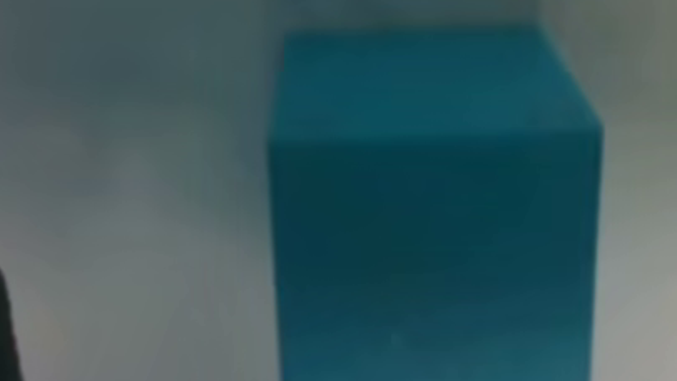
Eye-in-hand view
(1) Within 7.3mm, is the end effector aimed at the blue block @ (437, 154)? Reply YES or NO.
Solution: NO
